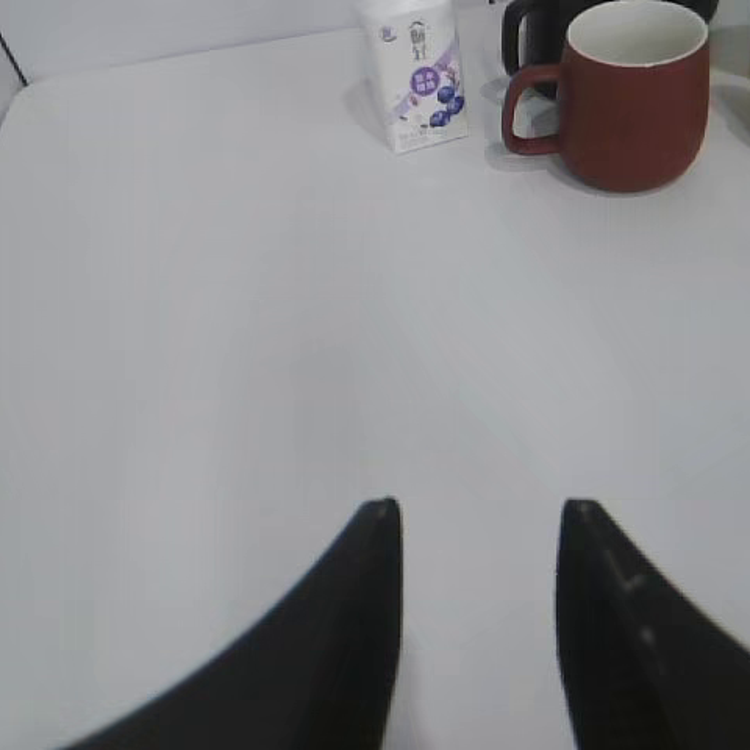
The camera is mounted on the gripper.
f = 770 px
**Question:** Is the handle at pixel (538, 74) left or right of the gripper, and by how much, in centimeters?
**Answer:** right: 4.0

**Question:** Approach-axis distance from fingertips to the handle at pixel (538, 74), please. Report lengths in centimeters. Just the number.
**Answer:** 36.9

